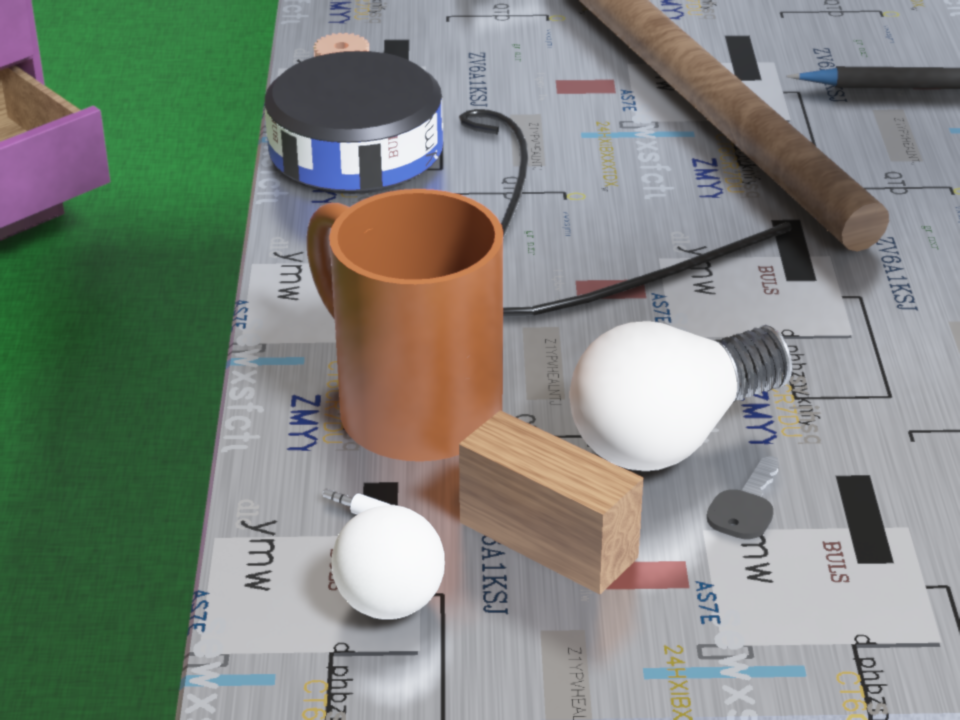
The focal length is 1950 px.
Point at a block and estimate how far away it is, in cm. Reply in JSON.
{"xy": [550, 501], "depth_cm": 69.6}
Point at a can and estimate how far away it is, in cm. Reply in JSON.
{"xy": [354, 121], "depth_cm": 90.8}
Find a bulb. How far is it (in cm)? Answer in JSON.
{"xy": [667, 388], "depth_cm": 72.4}
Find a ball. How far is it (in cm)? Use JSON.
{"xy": [387, 562], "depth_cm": 67.0}
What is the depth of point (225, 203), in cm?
210.0
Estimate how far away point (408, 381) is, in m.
0.742
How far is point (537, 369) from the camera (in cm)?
81.3
